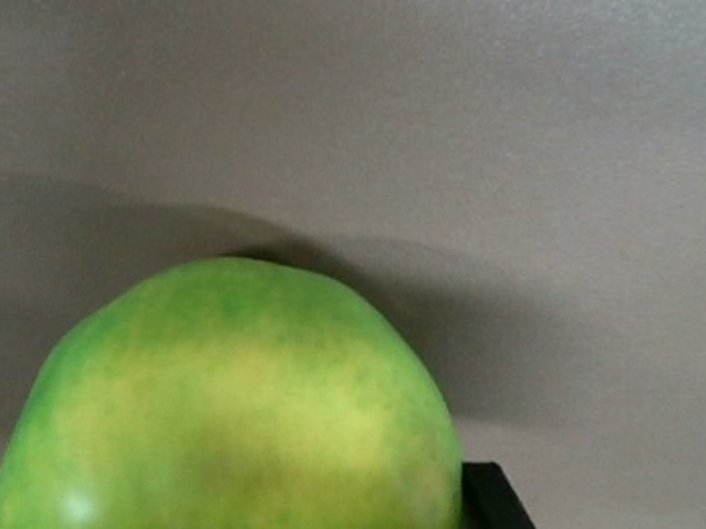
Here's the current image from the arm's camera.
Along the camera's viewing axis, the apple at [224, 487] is 10.8 cm out.
